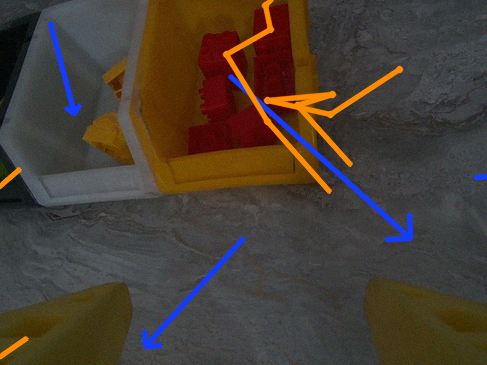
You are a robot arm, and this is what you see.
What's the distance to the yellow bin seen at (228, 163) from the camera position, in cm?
20.9 cm.
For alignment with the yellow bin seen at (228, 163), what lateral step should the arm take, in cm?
Left by 1.2 cm.
